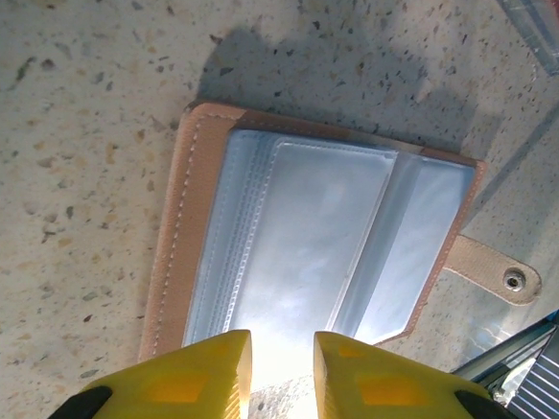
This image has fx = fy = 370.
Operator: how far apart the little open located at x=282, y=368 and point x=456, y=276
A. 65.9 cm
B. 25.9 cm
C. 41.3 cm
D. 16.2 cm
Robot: D
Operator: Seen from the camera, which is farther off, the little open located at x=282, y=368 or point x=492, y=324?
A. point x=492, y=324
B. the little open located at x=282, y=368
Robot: A
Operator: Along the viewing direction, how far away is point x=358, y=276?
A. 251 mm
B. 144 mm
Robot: B
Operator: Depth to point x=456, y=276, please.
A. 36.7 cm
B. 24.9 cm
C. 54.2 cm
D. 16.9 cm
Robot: B
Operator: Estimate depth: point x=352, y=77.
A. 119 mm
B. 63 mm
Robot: A
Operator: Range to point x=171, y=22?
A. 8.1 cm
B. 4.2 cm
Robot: A
